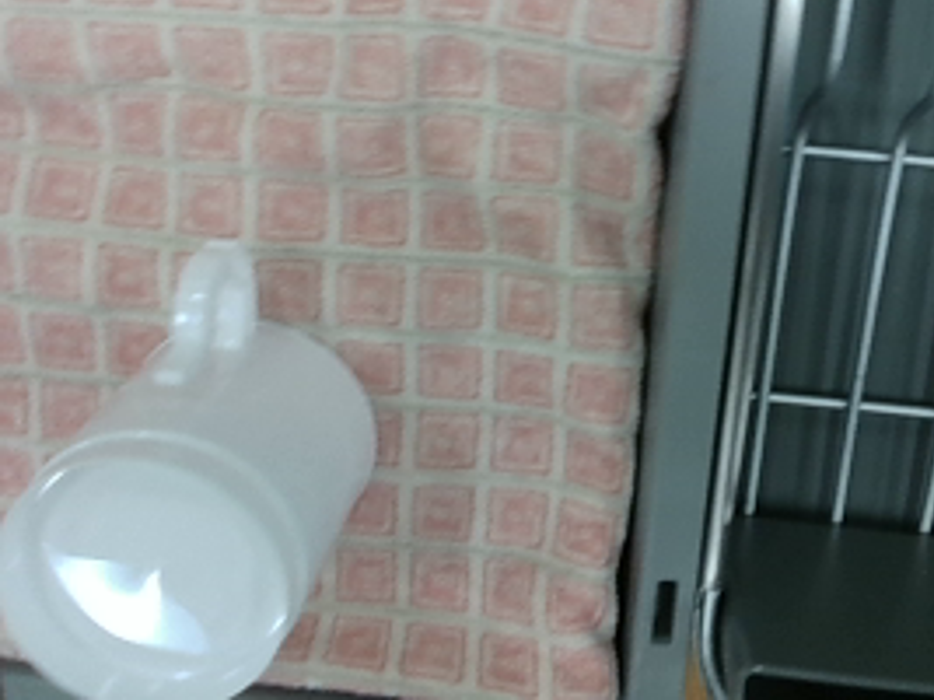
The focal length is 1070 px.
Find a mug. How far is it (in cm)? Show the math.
Location: (166, 547)
Edge pixels: (90, 423), (311, 582)
Span in the image = √((311 − 90)² + (582 − 423)²) = 272 px
True span ≈ 6.1 cm
Depth = focal length × true span / span in the image = 1070 × 6.1 / 272 = 24.0 cm
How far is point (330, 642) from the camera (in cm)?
31.5
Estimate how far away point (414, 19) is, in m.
0.278
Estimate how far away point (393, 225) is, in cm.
29.9
